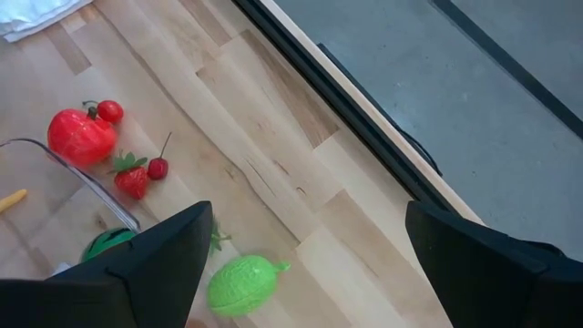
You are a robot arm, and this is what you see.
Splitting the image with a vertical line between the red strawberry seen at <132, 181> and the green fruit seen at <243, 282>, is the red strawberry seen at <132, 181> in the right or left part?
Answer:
Left.
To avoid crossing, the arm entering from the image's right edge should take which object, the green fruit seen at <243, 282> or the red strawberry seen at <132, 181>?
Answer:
The green fruit.
